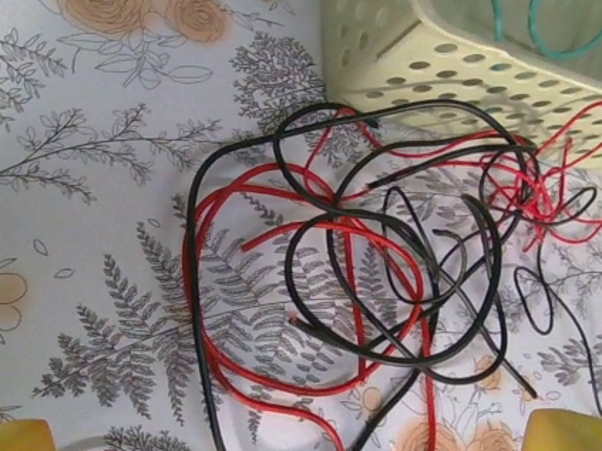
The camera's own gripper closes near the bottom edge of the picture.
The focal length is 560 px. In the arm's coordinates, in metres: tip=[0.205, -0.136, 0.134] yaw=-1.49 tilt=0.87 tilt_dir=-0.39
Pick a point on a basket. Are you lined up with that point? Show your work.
Basket: pixel (407, 10)
Going straight down, the gripper lands at: (126, 428)
Offset right in the picture: about 0.073 m
Offset up in the picture: about 0.144 m
Picture right, in the arm's axes = (cos(yaw), sin(yaw)) = (cos(-1.49), sin(-1.49)) = (0.081, -0.997)
Picture up, in the arm's axes = (-sin(yaw), cos(yaw)) = (0.997, 0.081)
Move = offset right * picture right + offset up * picture up = 0.073 * (0.081, -0.997) + 0.144 * (0.997, 0.081) = (0.149, -0.061) m
New position = tip + move = (0.205, -0.136) + (0.149, -0.061) = (0.354, -0.197) m
Distance to move = sqrt(0.149^2 + (-0.061)^2) = 0.161 m
Lined up (within 0.02 m)? 0.161 >= 0.02, so no
